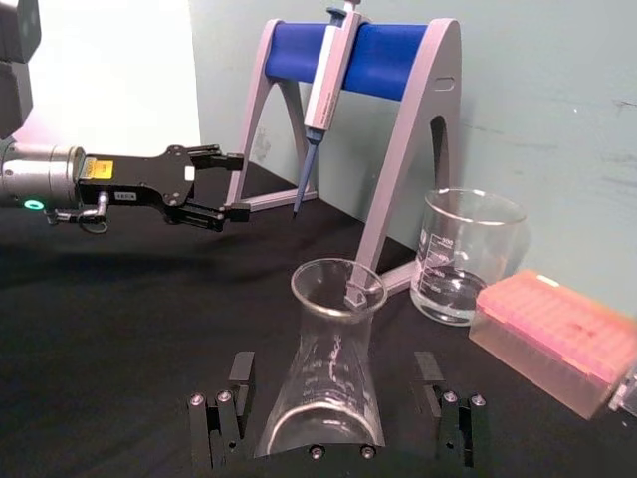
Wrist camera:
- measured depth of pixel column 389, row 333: 15.1 inches
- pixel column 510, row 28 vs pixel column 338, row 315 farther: pixel column 510, row 28
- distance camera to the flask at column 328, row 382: 7.4 inches
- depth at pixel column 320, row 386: 7.5 inches
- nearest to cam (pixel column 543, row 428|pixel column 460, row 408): pixel column 460, row 408
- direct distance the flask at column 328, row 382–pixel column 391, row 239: 15.6 inches
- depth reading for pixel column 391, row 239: 22.2 inches
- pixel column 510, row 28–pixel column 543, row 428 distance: 14.1 inches
